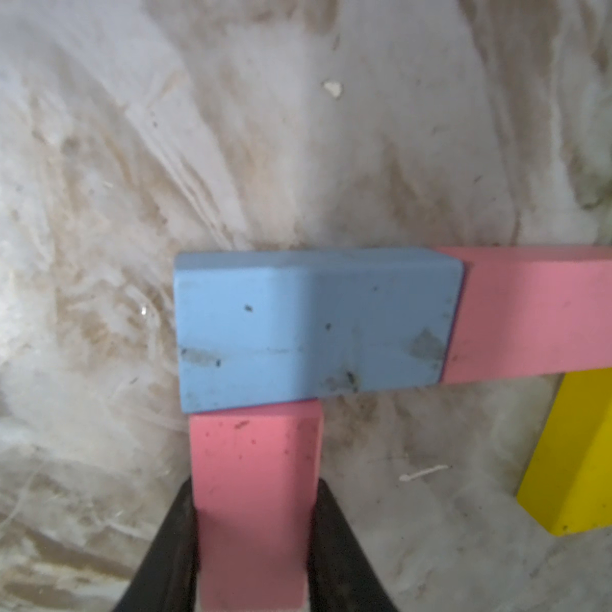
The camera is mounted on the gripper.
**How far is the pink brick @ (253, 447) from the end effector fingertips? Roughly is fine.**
About 0.03 meters.

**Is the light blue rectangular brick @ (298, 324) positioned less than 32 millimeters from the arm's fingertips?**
No.

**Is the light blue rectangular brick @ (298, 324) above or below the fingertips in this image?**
Above.

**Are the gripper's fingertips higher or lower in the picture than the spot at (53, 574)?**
Higher.

